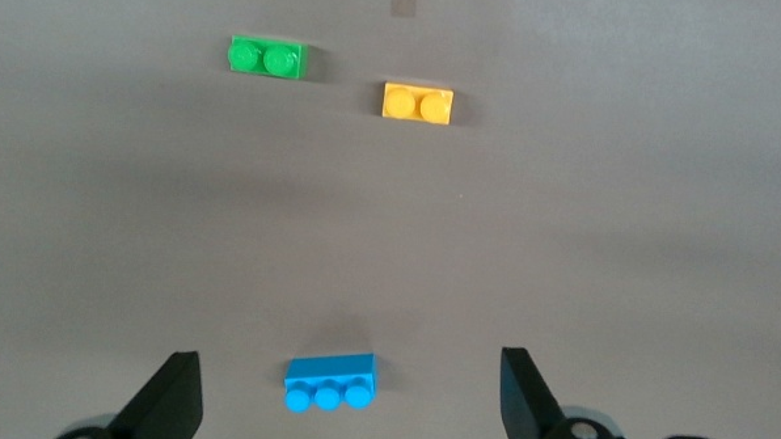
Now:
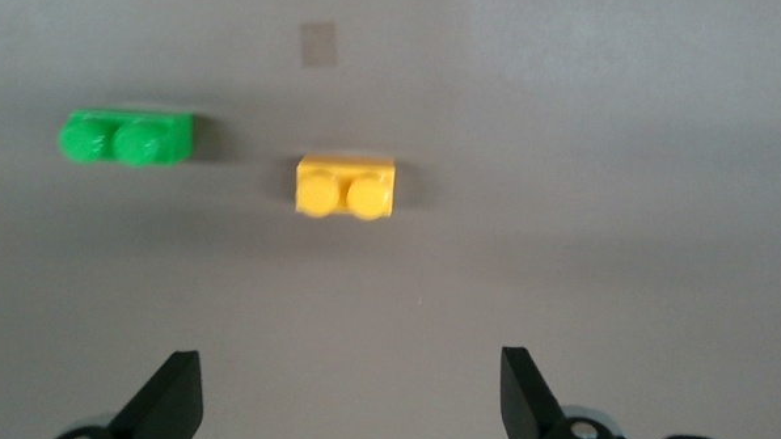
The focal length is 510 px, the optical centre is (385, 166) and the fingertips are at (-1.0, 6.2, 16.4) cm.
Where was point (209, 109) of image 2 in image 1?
[321, 42]
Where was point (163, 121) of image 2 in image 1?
[295, 46]
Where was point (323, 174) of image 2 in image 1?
[403, 90]
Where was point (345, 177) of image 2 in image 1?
[418, 93]
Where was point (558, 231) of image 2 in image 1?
[569, 150]
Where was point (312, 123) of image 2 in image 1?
[395, 57]
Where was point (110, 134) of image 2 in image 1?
[262, 52]
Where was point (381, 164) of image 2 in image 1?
[443, 88]
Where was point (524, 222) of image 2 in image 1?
[544, 141]
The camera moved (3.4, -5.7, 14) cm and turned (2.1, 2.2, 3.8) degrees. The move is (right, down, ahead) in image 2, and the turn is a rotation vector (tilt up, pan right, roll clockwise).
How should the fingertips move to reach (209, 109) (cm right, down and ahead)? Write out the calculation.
Same point in image 1: (321, 42)
Lens distortion: small
Without the rotation = (321, 42) rotated by (-2.1, -2.2, -3.8) degrees = (294, 66)
Parallax in x = 294 - 209 = 85 px
Pixels from centre = 294 - 385 = -91 px
Depth = (focal length * move right - pixels from centre * move ahead) / parallax = (510 * 3.4 - (-91) * 14) / 85 = (1734 - (-1274)) / 85 = 3008 / 85 = 35.4 cm
Right of the camera = (x - centre x) * depth / focal length = (209 - 385) * 35.4 / 510 = -12.2 cm
Down from the camera = (y - centre y) * depth / focal length = (109 - 166) * 35.4 / 510 = -4.0 cm
From the fingertips = (right, down, depth) - fingertips = (-12.2, -4.0, 35.4) - (-1.0, 6.2, 16.4) = (-11.2, -10.2, 19.0) cm
Between the fingers? no
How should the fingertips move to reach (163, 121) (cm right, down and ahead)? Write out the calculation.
Same point in image 1: (295, 46)
Lens distortion: small
Without the rotation = (295, 46) rotated by (-2.1, -2.2, -3.8) degrees = (268, 72)
Parallax in x = 268 - 163 = 105 px
Pixels from centre = 268 - 385 = -117 px
Depth = (focal length * move right - pixels from centre * move ahead) / parallax = (510 * 3.4 - (-117) * 14) / 105 = (1734 - (-1638)) / 105 = 3372 / 105 = 32.1 cm
Right of the camera = (x - centre x) * depth / focal length = (163 - 385) * 32.1 / 510 = -14.0 cm
Down from the camera = (y - centre y) * depth / focal length = (121 - 166) * 32.1 / 510 = -2.8 cm
From the fingertips = (right, down, depth) - fingertips = (-14.0, -2.8, 32.1) - (-1.0, 6.2, 16.4) = (-13.0, -9.0, 15.7) cm
Between the fingers? no
